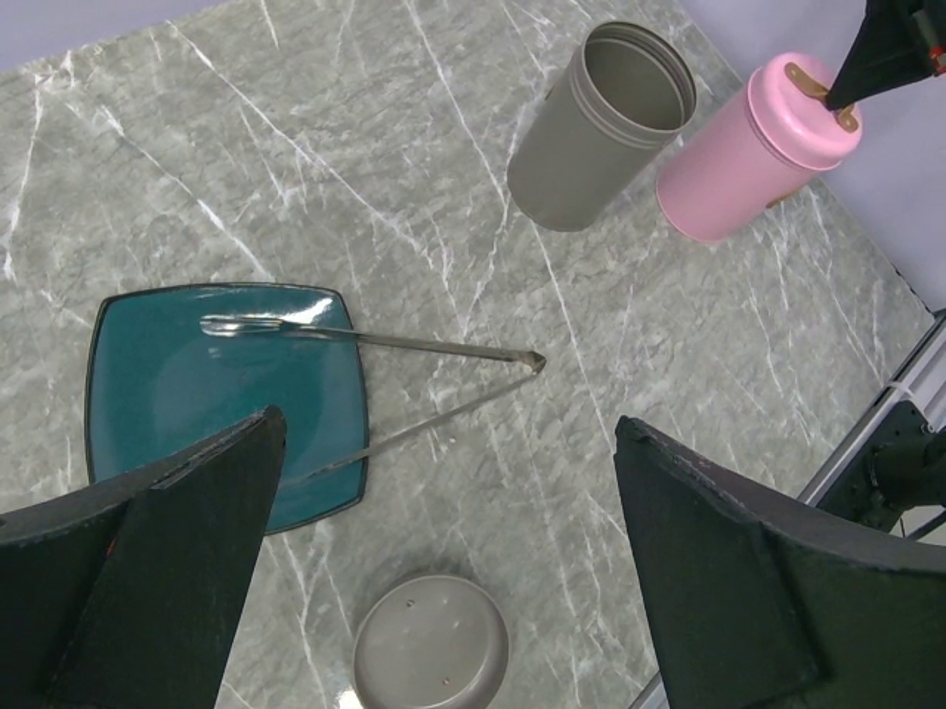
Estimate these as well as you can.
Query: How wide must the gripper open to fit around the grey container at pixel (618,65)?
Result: 9.7 centimetres
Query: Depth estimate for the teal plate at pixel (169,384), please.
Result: 40.9 centimetres
